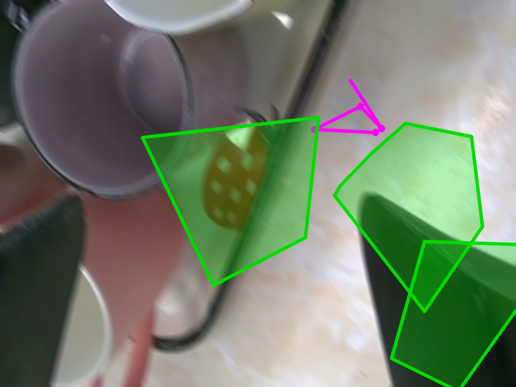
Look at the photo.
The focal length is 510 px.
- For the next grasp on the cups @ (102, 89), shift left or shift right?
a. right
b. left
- b
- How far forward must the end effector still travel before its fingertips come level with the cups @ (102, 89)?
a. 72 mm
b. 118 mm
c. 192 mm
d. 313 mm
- b
